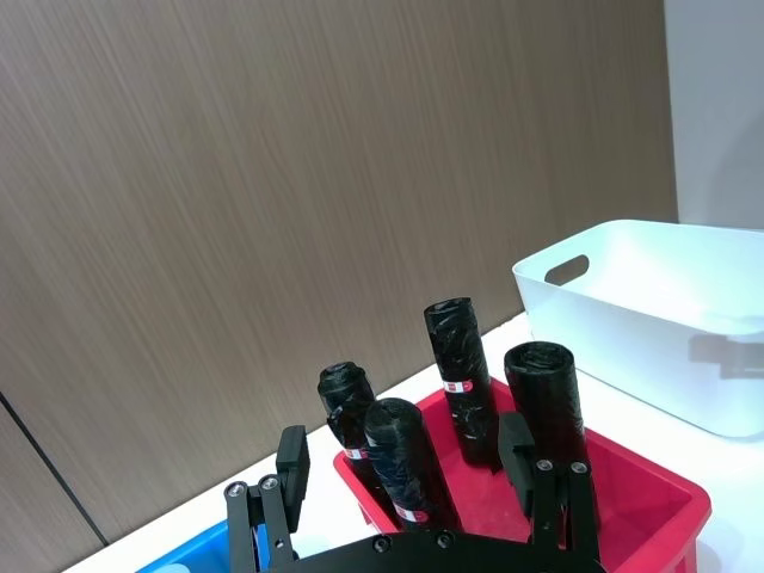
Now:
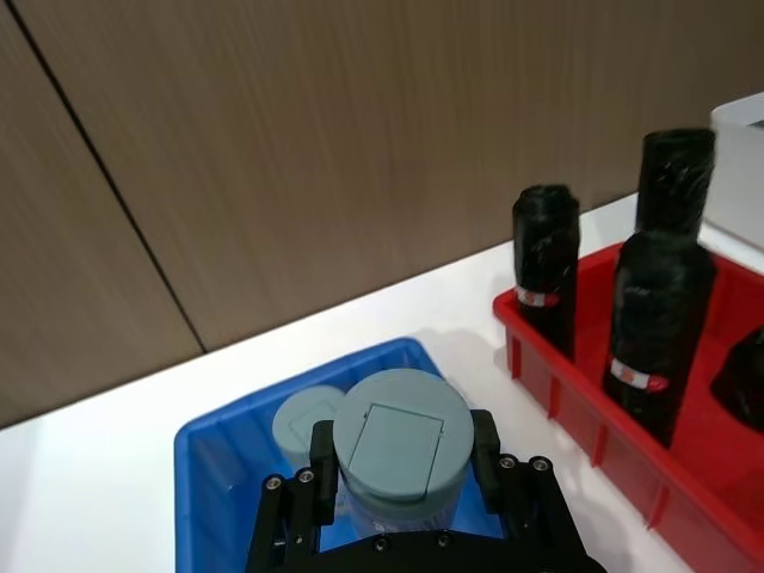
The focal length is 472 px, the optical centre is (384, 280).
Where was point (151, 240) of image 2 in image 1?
[47, 448]
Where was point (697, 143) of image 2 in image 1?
[457, 311]
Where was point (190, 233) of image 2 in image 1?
[85, 435]
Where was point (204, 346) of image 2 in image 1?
[105, 539]
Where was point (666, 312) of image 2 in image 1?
[394, 460]
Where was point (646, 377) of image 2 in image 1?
[411, 513]
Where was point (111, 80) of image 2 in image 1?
[10, 326]
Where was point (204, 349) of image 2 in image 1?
[105, 542]
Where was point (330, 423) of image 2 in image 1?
on the gripper
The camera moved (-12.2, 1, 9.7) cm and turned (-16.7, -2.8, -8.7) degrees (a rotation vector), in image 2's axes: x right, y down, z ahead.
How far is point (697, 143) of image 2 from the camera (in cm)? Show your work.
In image 1: (457, 311)
Lens distortion: small
Corrected for the turn = (457, 311) rotated by (16.7, 2.8, 8.7) degrees = (488, 185)
Shift in x = 488 - 697 = -209 px
Pixels from centre = 488 - 384 = 104 px
Depth = (focal length * move right - pixels from centre * move ahead) / shift = (472 * (-12.2) - 104 * 9.7) / (-209) = (-5758.4 - 1008.8) / (-209) = -6767.2 / (-209) = 32.4 cm
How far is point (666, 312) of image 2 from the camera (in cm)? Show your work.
In image 1: (394, 460)
Lens distortion: small
Corrected for the turn = (394, 460) rotated by (16.7, 2.8, 8.7) degrees = (400, 316)
Shift in x = 400 - 666 = -266 px
Pixels from centre = 400 - 384 = 16 px
Depth = (focal length * move right - pixels from centre * move ahead) / shift = (472 * (-12.2) - 16 * 9.7) / (-266) = (-5758.4 - 155.2) / (-266) = -5913.6 / (-266) = 22.2 cm
